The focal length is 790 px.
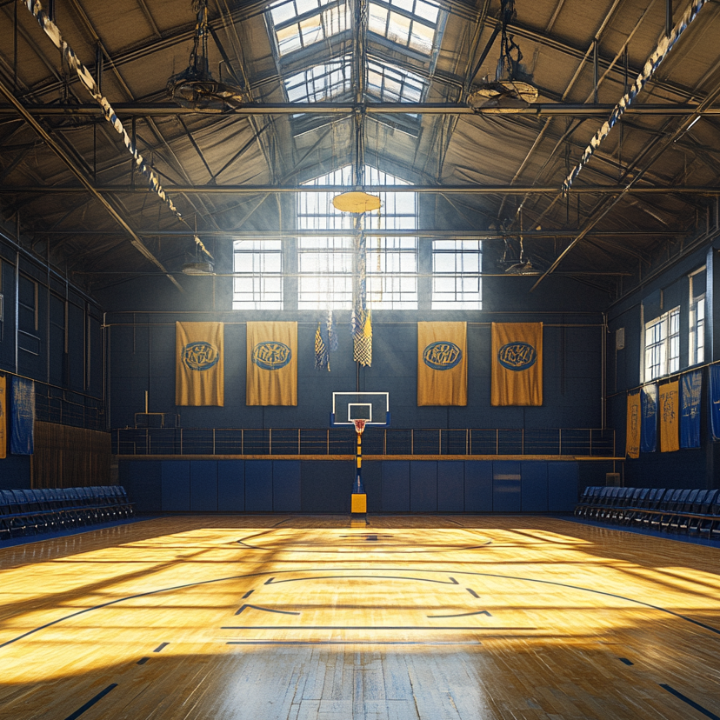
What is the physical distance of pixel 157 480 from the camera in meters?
24.5

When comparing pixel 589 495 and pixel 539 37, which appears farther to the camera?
pixel 589 495

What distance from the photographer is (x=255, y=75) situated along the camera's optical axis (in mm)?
18038

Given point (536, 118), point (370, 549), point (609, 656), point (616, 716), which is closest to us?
point (616, 716)

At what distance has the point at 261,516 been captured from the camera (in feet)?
77.8

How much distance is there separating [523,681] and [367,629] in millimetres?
1984

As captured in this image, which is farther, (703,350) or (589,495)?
(589,495)

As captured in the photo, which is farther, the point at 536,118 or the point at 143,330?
the point at 143,330

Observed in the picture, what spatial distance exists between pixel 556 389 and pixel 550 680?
70.4 ft

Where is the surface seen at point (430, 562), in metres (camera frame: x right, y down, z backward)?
(1.04, 3.00, -11.60)

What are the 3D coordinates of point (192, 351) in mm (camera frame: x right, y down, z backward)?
(-5423, -261, -25492)

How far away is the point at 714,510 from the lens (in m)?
16.0

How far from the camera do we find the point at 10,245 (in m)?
19.2

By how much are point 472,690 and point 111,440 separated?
2243 cm

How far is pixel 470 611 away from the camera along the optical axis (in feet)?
24.1

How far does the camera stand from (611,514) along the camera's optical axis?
68.8 feet

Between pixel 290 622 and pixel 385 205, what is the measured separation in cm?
2043

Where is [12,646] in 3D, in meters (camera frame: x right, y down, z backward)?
(-2.60, 2.15, -5.85)

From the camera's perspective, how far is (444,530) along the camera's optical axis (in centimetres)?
1824

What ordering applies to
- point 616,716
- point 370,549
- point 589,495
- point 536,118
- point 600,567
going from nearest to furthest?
point 616,716 → point 600,567 → point 370,549 → point 536,118 → point 589,495

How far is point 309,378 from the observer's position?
83.8 feet

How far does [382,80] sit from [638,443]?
40.7 ft

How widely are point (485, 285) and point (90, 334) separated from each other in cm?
1286
